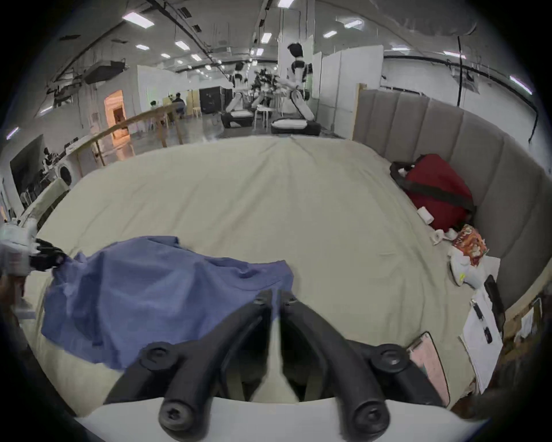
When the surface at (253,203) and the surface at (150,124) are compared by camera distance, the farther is the surface at (150,124).
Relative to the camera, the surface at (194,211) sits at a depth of thirty-two centimetres.
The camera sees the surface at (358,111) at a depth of seventy-three centimetres.
